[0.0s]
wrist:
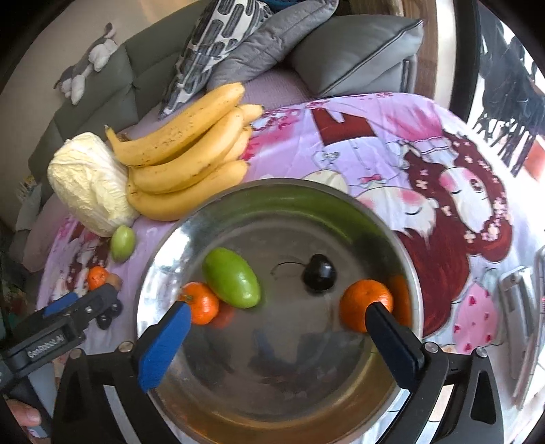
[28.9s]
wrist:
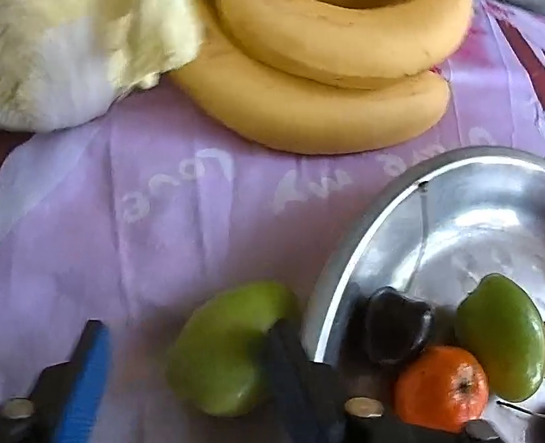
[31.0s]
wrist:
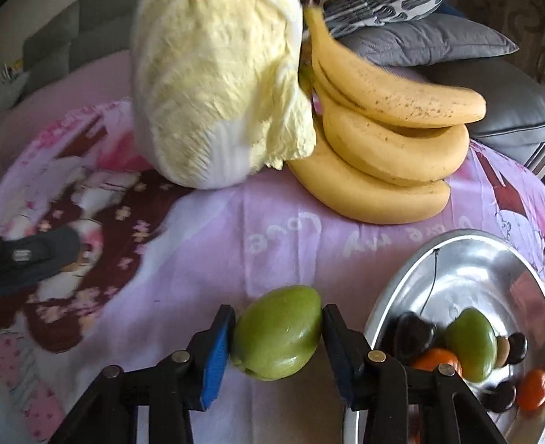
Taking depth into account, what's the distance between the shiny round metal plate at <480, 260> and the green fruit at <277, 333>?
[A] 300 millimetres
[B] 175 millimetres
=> B
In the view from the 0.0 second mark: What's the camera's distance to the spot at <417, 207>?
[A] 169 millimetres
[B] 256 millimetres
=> A
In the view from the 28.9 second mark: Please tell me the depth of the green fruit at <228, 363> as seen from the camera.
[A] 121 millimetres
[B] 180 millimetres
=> A
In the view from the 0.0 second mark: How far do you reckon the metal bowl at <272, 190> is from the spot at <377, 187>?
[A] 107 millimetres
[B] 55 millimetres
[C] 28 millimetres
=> A
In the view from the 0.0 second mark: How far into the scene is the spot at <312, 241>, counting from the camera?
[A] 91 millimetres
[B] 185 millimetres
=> B
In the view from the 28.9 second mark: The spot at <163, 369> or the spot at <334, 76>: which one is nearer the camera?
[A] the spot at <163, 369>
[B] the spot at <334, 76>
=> A
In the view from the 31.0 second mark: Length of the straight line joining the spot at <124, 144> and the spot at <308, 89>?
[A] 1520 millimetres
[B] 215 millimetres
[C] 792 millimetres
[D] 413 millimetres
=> B
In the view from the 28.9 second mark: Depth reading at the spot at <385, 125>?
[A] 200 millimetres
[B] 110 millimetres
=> A
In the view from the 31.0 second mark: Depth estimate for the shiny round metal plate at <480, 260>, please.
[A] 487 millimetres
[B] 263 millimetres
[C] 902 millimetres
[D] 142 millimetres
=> D
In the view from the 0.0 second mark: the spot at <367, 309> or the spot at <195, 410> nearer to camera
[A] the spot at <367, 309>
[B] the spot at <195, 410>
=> A
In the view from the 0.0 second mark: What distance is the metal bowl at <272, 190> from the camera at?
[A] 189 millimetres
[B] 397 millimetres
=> A
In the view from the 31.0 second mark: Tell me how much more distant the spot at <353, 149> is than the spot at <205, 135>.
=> 22 millimetres.
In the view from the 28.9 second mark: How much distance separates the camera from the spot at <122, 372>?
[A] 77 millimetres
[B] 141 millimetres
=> B
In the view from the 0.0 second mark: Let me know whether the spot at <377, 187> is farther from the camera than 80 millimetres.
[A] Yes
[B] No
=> A
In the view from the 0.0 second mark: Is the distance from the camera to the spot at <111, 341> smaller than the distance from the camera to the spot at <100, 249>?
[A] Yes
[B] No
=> A
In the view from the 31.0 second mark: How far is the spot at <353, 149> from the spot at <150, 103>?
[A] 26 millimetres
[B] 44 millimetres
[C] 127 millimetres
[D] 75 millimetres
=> C
